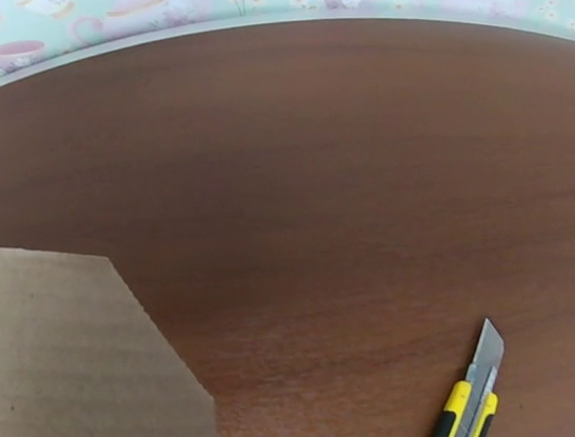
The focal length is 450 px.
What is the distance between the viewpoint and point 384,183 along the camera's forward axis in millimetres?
283

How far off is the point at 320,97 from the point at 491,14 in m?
0.245

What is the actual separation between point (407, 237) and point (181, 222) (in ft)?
0.461

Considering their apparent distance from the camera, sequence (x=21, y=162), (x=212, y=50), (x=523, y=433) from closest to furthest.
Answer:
(x=523, y=433)
(x=21, y=162)
(x=212, y=50)

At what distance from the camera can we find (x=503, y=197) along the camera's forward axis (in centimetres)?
28.0

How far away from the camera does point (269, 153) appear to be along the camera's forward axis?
292 mm

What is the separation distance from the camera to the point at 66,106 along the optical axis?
1.036 feet

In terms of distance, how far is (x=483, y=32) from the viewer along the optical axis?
34.7 centimetres

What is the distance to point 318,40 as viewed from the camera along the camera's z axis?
33.5 cm

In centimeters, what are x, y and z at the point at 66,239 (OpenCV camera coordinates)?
(-14.7, 1.1, 27.0)

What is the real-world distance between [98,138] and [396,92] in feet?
0.727

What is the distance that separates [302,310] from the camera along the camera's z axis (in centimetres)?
25.1

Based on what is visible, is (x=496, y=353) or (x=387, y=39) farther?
(x=387, y=39)

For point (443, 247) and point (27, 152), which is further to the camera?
point (27, 152)

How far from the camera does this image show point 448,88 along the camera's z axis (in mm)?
316

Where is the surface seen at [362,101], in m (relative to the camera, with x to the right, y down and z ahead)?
(0.055, -0.085, 0.309)

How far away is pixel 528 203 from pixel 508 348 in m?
0.104
